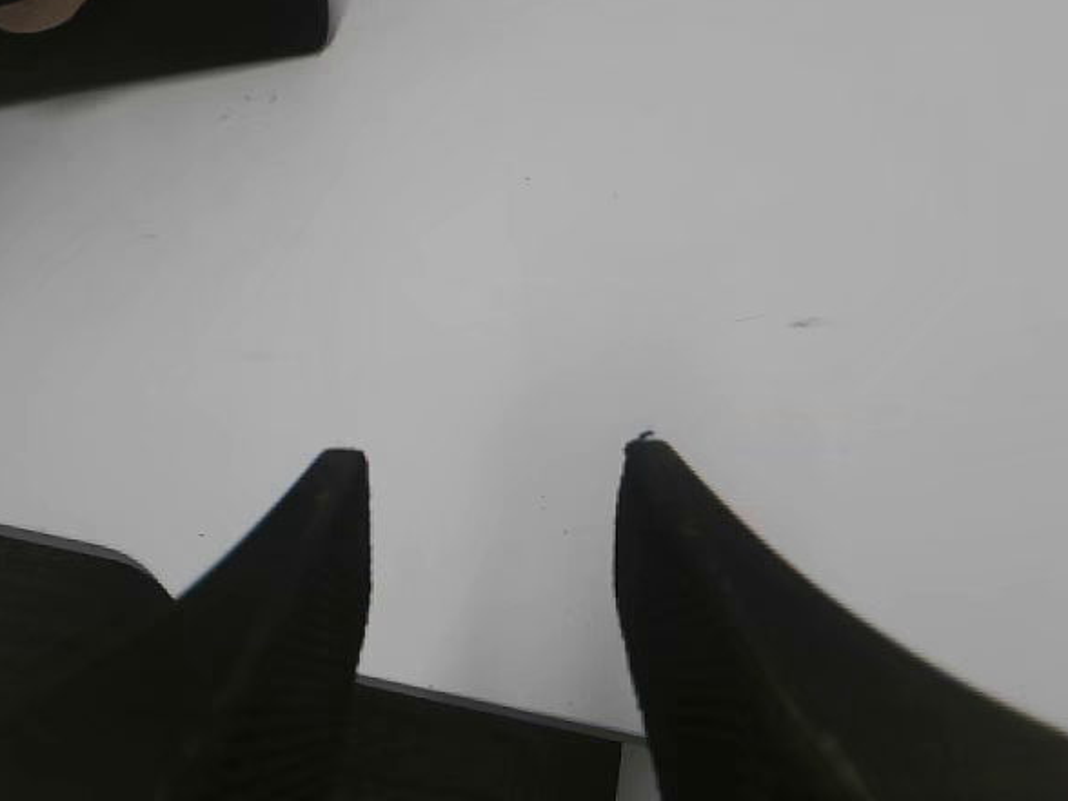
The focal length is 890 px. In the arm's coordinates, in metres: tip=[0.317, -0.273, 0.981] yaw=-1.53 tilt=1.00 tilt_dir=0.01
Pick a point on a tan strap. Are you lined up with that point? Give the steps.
Tan strap: at (42, 13)
Where the gripper would land if lowered vertically: (464, 758)
Gap right in the picture ≈ -0.189 m
Gap up in the picture ≈ 0.298 m
Picture right, in the arm's axes = (cos(yaw), sin(yaw)) = (cos(-1.53), sin(-1.53)) = (0.041, -0.999)
Picture up, in the arm's axes = (-sin(yaw), cos(yaw)) = (0.999, 0.041)
Move = gap right × picture right + gap up × picture up = -0.189 × (0.041, -0.999) + 0.298 × (0.999, 0.041) = (0.290, 0.201) m
Target = tip + move = (0.317, -0.273) + (0.290, 0.201) = (0.607, -0.072) m
Length of the move = √(0.290² + 0.201²) = 0.353 m
Lined up (within 0.02 m)? 0.353 ≥ 0.02, so no
